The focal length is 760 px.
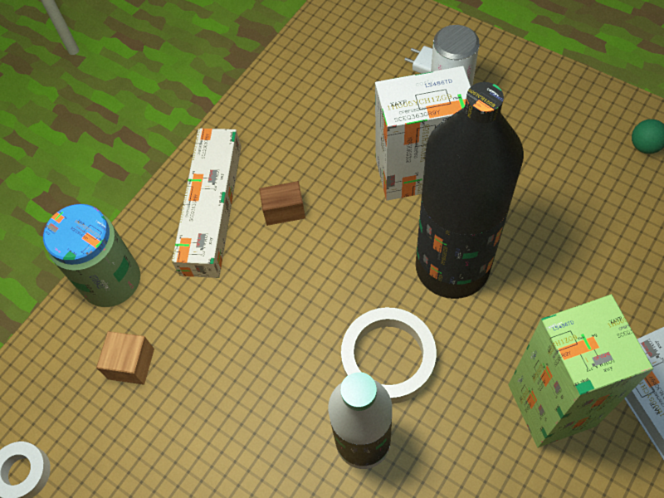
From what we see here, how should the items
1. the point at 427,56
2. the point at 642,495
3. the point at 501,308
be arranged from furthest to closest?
1. the point at 427,56
2. the point at 501,308
3. the point at 642,495

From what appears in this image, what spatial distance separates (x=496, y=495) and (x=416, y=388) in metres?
0.133

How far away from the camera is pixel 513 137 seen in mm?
663

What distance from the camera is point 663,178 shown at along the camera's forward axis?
931 mm

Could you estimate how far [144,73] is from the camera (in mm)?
1885

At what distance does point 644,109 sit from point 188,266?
2.012 feet

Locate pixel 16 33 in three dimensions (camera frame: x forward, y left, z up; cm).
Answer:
(197.2, 82.2, 56.1)

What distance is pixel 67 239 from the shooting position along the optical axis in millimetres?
793

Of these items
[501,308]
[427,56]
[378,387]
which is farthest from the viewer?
[427,56]

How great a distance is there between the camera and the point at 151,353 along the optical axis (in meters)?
0.856

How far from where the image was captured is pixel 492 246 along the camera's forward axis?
78.3 cm

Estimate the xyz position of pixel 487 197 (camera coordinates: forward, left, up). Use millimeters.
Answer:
(676, -139, 46)

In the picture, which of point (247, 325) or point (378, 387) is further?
point (247, 325)

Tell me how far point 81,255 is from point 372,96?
17.41 inches

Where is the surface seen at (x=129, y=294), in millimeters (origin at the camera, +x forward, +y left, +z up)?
(887, 237, -53)

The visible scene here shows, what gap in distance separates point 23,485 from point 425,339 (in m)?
0.448

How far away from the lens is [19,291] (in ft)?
5.328

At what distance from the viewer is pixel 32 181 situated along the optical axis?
1.754 meters

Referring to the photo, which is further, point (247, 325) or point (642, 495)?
point (247, 325)

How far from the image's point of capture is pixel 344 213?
3.064ft

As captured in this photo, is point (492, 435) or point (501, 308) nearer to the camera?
point (492, 435)

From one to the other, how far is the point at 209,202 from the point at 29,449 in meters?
0.336

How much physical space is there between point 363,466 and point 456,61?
0.462 meters
